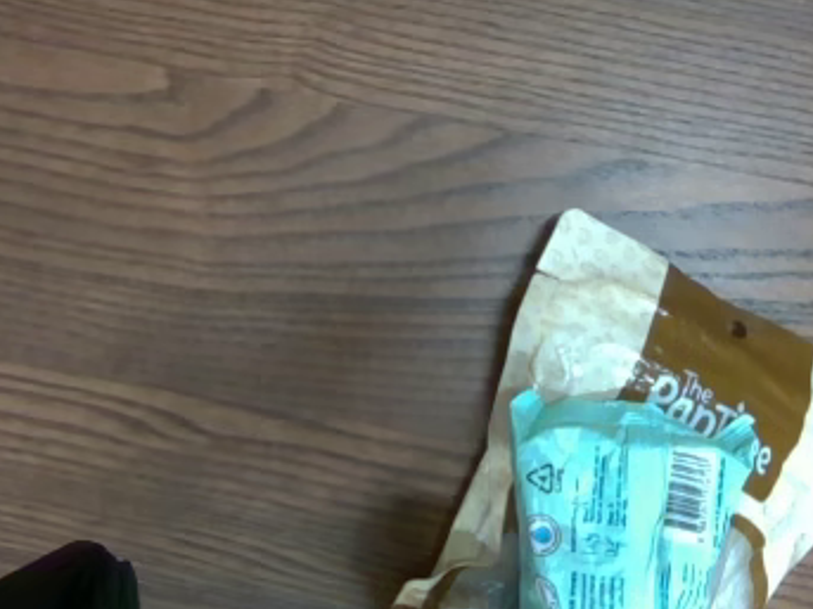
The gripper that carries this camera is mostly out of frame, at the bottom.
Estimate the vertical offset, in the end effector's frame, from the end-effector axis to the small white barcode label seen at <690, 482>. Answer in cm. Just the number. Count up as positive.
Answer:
-8.1
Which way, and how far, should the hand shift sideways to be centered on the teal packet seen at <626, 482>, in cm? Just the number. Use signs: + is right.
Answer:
4.4
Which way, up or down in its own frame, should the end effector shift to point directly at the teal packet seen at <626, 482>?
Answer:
down
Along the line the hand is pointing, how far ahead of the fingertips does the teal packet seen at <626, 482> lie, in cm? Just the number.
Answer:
12.5
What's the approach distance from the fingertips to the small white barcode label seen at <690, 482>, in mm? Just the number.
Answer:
124
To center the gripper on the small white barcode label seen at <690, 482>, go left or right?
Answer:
right
